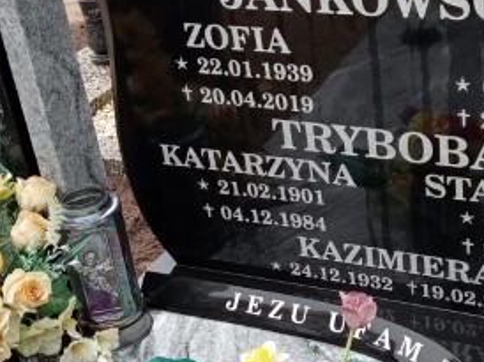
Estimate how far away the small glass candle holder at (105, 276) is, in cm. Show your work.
Opposite edges: (82, 188), (123, 347)
Actual span ≈ 27.3 cm
Apparent span = √((123 - 82)² + (347 - 188)²) = 164 px
Focal length ≈ 910 px
Distance = focal length × actual span / apparent span = 910 × 27.3 / 164 = 151.5 cm
